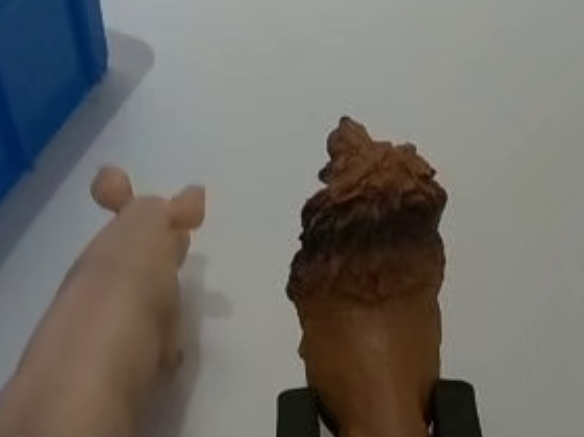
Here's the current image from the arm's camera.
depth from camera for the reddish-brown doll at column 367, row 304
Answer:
164 mm.
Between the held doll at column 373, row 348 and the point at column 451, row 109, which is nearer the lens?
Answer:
The held doll at column 373, row 348.
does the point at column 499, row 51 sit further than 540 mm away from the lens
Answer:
No.
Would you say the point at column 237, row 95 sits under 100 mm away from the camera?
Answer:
No.
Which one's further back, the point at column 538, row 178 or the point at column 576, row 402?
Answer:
The point at column 538, row 178.
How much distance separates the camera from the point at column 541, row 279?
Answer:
257 mm.
